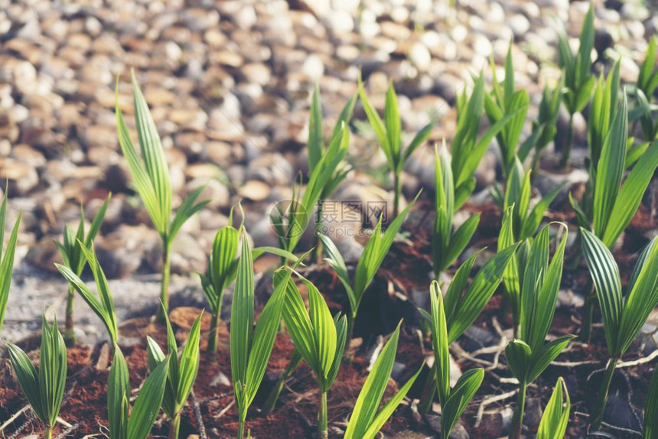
How far back from the lens is the narrow green leaf located at (605, 286)? -> 2.09 metres
Estimate, in the real 3D scene, the distance from the green sprout located at (154, 180) to the narrow green leaf located at (605, 286). -> 0.99 metres
Not the length, the width: how wide is the narrow green leaf located at (605, 286)? -> 0.05 metres
What's your best estimate of how long the narrow green leaf located at (605, 286) is? -> 0.24 metres
The green sprout located at (154, 180): how long? -> 0.55 metres
The green sprout located at (154, 180) — depth? -> 2.35 metres
